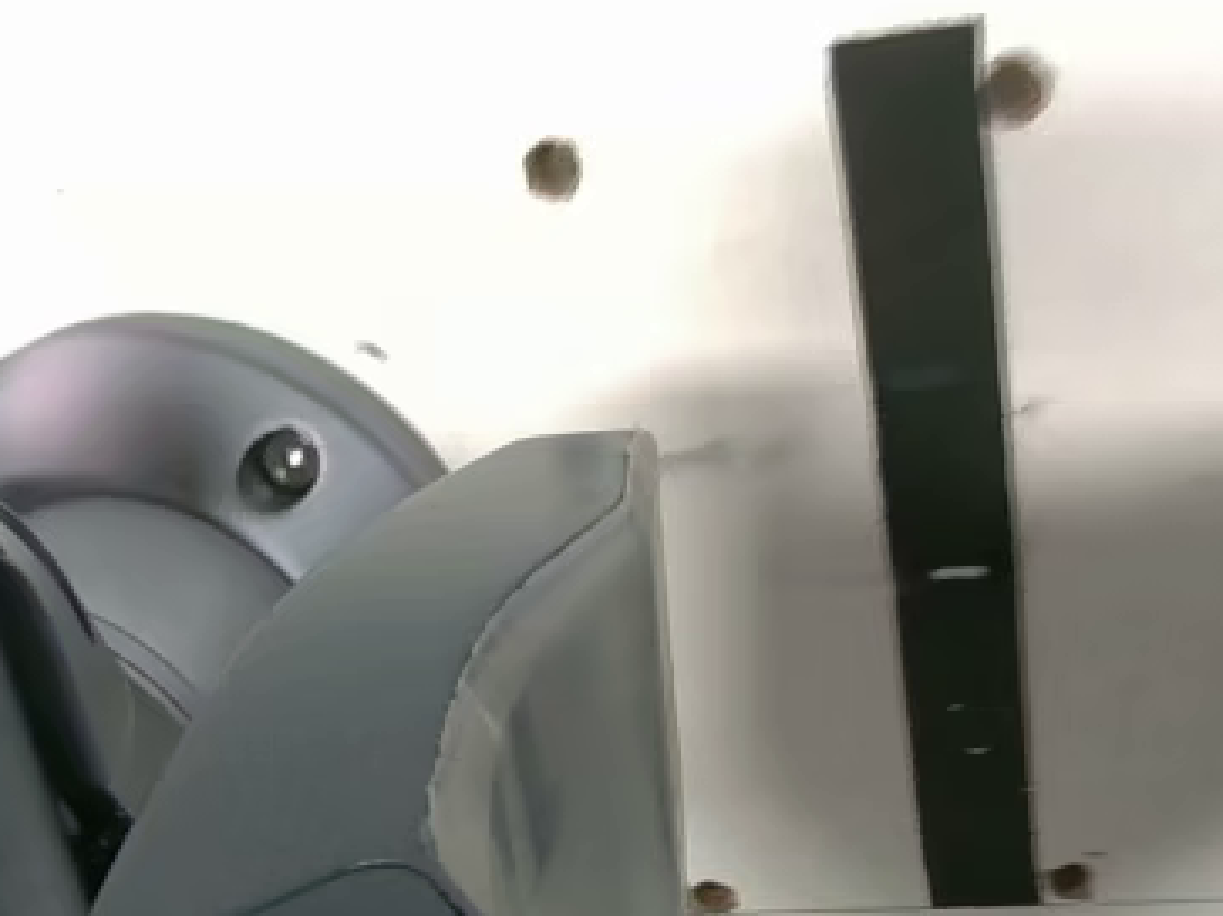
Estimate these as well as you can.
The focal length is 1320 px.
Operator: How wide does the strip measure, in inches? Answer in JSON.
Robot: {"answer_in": 0.7}
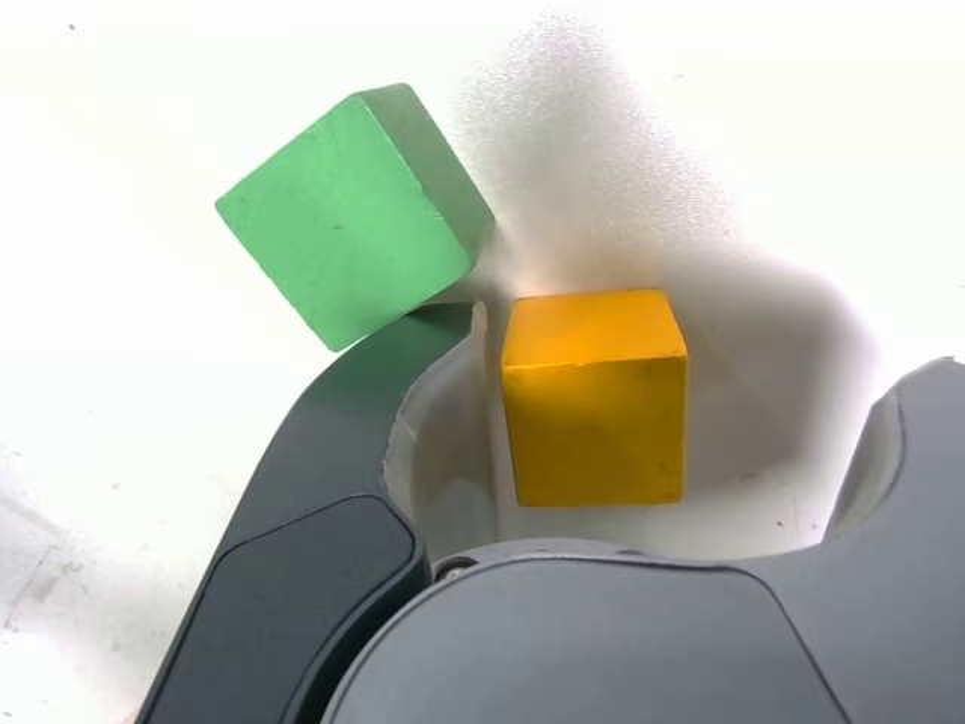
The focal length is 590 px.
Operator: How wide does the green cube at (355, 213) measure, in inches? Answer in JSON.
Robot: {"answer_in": 2.1}
